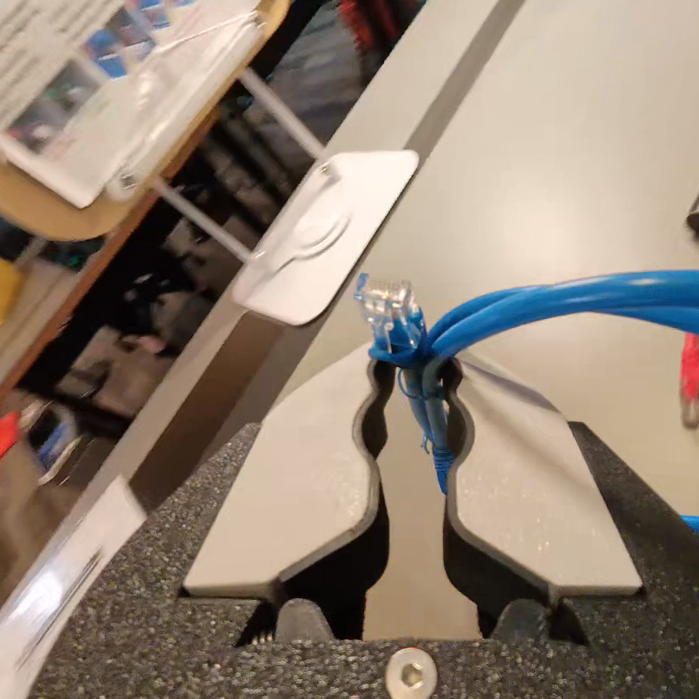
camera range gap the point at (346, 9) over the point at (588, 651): 262.9 centimetres
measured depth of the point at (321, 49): 339.9 centimetres
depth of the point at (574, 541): 6.2 centimetres
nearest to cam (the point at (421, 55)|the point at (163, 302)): the point at (421, 55)
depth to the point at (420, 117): 51.6 centimetres
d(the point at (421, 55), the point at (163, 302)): 232.8 centimetres
